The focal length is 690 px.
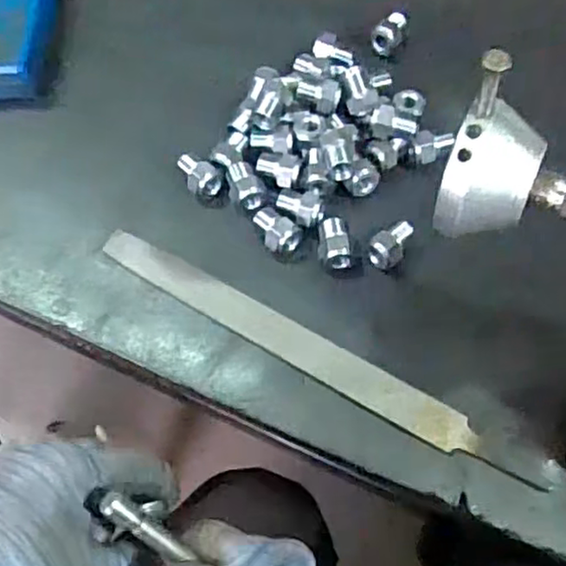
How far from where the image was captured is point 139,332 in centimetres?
42.7

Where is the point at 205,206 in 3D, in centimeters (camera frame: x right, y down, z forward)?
(-5.1, -5.0, 46.6)

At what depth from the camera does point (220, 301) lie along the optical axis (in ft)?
1.41

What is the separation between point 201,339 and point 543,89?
0.38 m

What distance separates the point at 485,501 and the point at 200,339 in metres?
0.19

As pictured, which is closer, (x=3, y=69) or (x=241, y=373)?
(x=241, y=373)

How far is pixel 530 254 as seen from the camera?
44.0 cm

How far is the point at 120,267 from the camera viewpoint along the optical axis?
1.470 feet

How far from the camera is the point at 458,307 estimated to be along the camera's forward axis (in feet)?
1.38

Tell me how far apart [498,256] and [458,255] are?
0.03 metres

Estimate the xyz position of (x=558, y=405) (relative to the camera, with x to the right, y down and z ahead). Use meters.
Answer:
(0.154, 0.069, 0.372)

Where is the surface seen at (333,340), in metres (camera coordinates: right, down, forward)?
(0.031, 0.036, 0.418)

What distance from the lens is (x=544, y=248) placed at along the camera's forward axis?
0.44m

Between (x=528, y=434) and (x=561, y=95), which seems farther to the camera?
(x=561, y=95)

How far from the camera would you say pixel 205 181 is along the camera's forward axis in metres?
0.46

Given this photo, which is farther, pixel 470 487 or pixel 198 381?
pixel 198 381

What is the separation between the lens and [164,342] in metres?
0.42

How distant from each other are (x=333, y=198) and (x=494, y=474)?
20.2cm

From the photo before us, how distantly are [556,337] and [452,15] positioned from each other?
1.121ft

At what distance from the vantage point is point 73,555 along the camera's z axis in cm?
29.3

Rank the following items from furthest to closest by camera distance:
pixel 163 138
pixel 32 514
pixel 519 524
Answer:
pixel 163 138, pixel 519 524, pixel 32 514

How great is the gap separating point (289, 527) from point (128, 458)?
21.3 cm

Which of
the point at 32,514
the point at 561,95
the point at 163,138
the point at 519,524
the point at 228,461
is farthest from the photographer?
the point at 228,461
